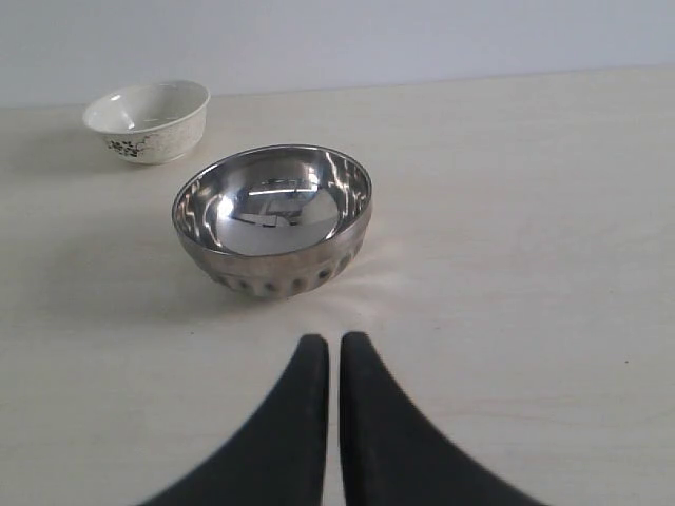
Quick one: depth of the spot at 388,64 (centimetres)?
64.3

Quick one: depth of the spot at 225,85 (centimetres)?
66.4

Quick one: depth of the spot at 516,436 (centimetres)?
27.4

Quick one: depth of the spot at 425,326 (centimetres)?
33.7

